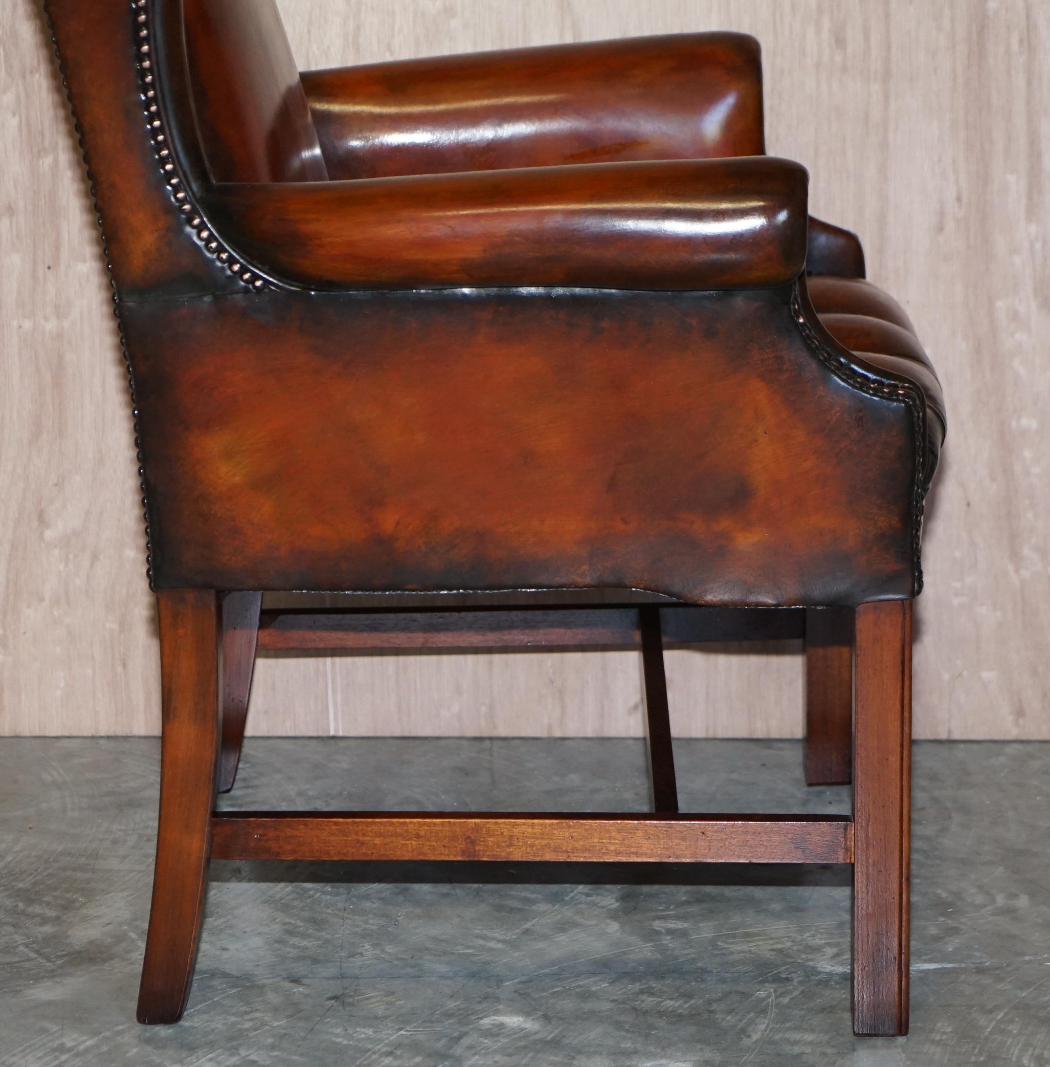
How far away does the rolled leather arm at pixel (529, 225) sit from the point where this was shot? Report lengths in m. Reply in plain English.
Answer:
In this image, the depth of the rolled leather arm at pixel (529, 225) is roughly 1.329m.
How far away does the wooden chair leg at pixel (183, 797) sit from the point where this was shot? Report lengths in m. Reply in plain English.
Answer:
In this image, the depth of the wooden chair leg at pixel (183, 797) is roughly 1.469m.
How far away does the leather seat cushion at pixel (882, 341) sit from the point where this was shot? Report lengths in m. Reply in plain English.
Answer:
In this image, the depth of the leather seat cushion at pixel (882, 341) is roughly 1.532m.
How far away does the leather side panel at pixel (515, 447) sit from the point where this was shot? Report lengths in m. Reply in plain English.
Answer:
In this image, the depth of the leather side panel at pixel (515, 447) is roughly 1.395m.
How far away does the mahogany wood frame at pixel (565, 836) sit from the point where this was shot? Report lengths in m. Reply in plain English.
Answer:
In this image, the depth of the mahogany wood frame at pixel (565, 836) is roughly 1.444m.
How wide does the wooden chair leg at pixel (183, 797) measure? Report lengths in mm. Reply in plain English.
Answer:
Side to side, the width of the wooden chair leg at pixel (183, 797) is about 37mm.
